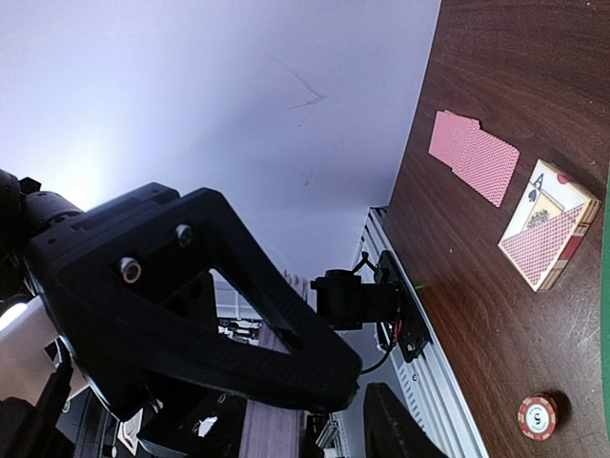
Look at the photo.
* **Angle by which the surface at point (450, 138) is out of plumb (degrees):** 90
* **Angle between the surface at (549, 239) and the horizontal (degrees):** 1
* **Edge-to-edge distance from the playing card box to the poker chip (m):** 0.09
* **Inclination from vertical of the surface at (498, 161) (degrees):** 90
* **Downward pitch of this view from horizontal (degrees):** 10
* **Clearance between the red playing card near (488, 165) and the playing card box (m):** 0.05
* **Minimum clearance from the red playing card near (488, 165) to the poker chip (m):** 0.19
